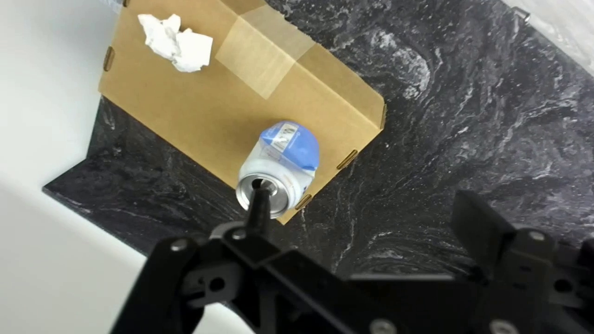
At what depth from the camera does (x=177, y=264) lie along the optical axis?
0.322ft

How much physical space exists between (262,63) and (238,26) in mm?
45

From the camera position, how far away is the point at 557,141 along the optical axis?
413mm

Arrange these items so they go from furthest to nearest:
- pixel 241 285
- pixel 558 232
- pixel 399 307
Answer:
pixel 558 232 → pixel 241 285 → pixel 399 307

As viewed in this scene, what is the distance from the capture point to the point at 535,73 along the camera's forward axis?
1.258ft

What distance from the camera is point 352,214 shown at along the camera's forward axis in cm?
56.1

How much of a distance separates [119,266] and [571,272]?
0.63 meters

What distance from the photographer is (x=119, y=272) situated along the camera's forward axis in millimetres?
580

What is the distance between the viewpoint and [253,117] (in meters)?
0.42

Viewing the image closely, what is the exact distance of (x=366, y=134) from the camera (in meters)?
0.39

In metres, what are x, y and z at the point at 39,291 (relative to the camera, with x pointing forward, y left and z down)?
(0.507, 0.386, 0.184)

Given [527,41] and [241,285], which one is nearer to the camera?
[241,285]

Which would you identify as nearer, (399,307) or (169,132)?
(399,307)

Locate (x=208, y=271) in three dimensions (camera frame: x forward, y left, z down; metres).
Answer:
(0.110, 0.029, 0.034)

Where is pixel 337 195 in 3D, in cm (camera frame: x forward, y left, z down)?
(54.8, -6.2, 4.4)

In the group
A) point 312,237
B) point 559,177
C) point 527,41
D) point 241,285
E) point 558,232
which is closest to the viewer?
point 241,285

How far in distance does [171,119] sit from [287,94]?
0.17 metres

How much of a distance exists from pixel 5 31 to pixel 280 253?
982mm

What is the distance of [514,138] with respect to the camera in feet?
1.39

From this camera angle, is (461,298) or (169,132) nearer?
(461,298)

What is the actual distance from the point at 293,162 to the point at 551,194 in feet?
1.15

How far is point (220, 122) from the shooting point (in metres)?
0.43

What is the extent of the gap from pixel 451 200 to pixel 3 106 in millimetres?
818
